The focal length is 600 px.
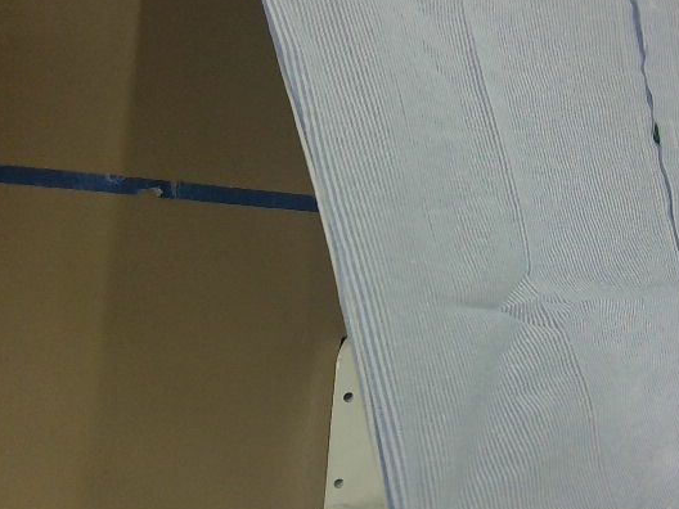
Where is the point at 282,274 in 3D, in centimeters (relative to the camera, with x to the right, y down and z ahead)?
(-3.4, 1.2, 36.1)

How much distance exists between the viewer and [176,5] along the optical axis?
1.079 ft

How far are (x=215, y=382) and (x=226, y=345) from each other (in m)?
0.02

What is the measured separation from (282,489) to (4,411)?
6.38 inches

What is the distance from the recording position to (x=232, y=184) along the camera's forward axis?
353mm

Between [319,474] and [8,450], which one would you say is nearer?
[8,450]

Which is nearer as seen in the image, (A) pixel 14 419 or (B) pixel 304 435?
(A) pixel 14 419

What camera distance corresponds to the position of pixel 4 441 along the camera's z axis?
331mm

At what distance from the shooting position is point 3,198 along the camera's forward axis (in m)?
0.33

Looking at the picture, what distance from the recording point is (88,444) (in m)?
0.34

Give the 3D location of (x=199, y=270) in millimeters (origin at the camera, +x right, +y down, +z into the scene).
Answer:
(-81, 9, 351)

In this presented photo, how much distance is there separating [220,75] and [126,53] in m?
0.05

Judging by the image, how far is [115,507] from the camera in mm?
347

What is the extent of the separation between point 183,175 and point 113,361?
0.368ft

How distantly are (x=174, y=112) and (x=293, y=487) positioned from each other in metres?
0.23

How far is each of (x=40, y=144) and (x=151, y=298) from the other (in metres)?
0.10

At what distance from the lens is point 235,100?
344mm

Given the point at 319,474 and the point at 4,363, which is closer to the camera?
the point at 4,363

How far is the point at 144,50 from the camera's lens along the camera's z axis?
32.9 cm

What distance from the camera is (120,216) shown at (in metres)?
0.34

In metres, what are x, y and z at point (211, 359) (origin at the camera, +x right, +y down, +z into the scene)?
(-0.075, 0.061, 0.354)
